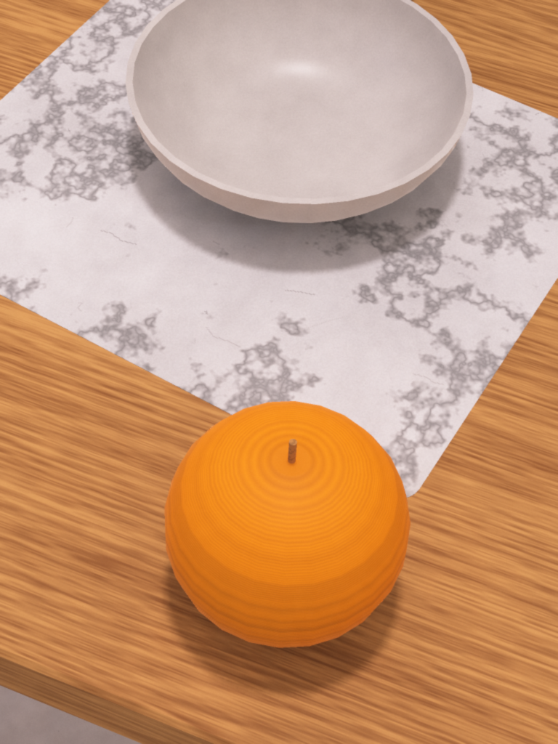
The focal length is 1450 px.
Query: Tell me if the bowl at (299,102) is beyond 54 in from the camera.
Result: no
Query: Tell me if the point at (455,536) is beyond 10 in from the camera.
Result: yes
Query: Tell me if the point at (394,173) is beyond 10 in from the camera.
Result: yes
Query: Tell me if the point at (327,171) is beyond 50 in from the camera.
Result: no
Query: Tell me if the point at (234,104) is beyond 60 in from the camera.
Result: no
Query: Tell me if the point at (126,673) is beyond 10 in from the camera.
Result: yes
